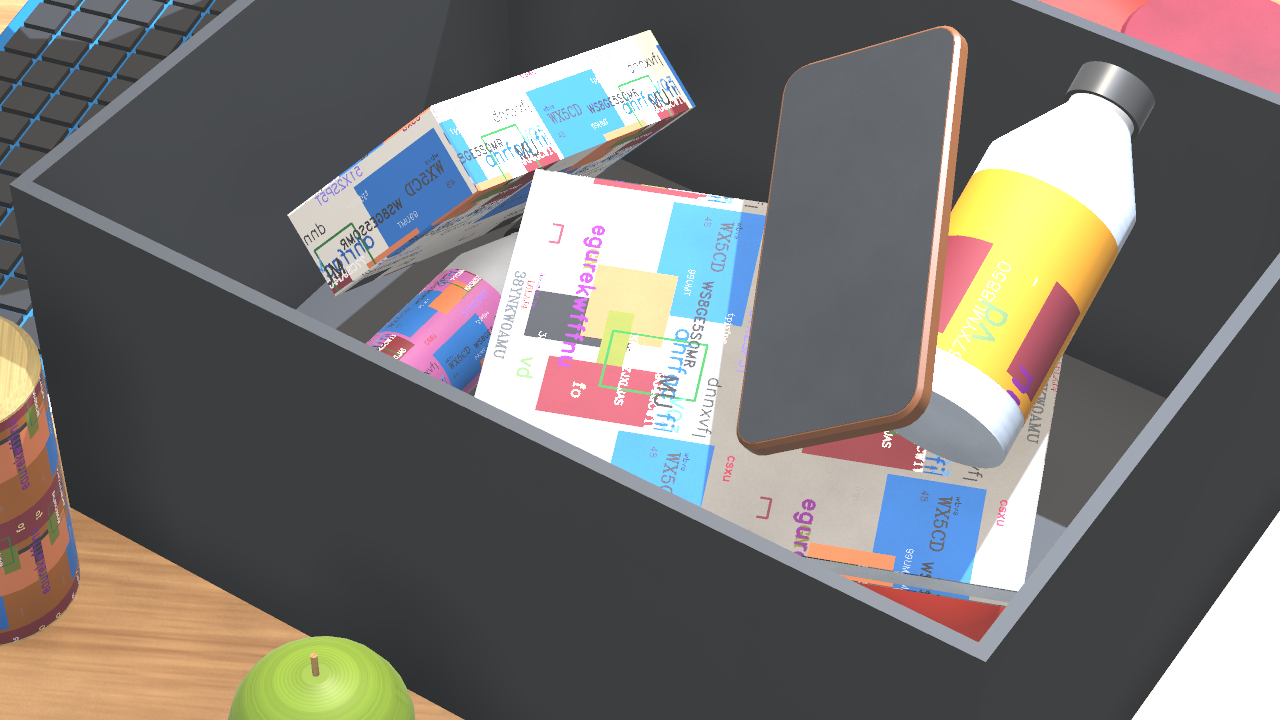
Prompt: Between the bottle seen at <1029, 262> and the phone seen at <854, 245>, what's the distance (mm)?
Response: It's about 63 millimeters.

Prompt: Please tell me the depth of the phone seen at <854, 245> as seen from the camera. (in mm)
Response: About 1092 millimeters from the camera.

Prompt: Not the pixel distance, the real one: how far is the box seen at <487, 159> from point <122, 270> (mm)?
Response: roughly 150 millimeters

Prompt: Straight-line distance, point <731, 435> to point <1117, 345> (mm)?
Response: That's roughly 222 millimeters.

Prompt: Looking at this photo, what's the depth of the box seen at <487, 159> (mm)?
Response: I'd say 1168 millimeters.

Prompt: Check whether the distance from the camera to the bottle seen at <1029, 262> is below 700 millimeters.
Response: no

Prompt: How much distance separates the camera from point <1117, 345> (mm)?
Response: The depth is 1266 millimeters.

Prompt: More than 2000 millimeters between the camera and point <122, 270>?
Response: no

